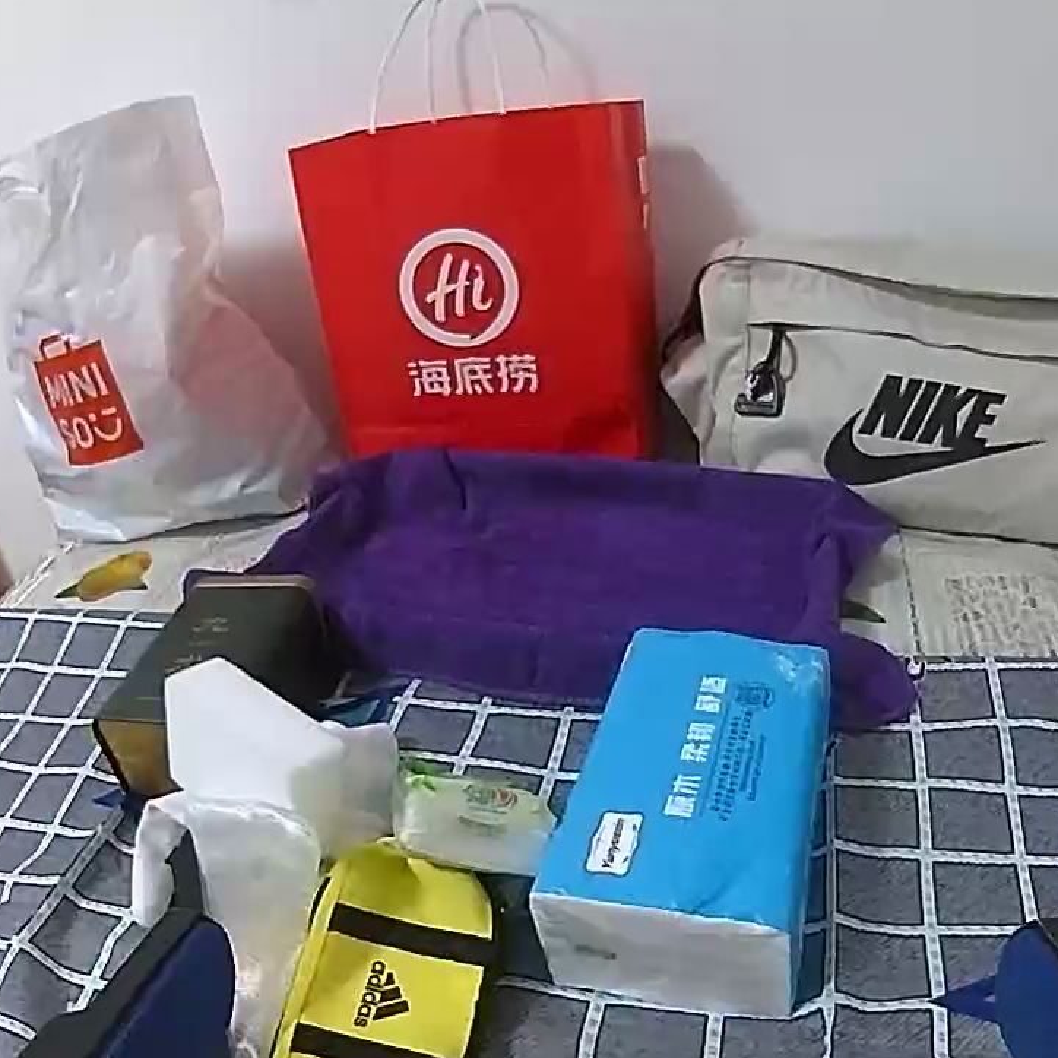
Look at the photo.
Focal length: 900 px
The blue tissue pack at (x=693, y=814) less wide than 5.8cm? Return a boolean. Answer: false
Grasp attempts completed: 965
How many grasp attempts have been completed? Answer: 965 grasp attempts
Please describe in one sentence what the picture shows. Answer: The picture shows several bags propped against a pale wall behind a purple fabric item, with a blue tissue pack, a yellow Adidas item, a dark box and a small pale packet on a checked cloth in front.
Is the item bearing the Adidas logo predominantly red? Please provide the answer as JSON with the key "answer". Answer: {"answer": "no"}
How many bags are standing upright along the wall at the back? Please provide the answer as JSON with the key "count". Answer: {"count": 3}
